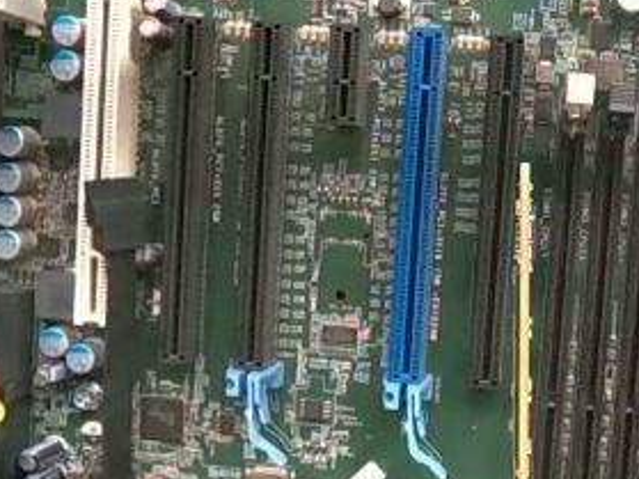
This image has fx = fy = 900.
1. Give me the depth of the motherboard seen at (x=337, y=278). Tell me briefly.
It's 24.5 cm away.
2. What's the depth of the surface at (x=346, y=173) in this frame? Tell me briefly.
Close to 24.3 cm.
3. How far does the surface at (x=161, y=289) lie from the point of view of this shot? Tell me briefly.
That's 24.8 cm.
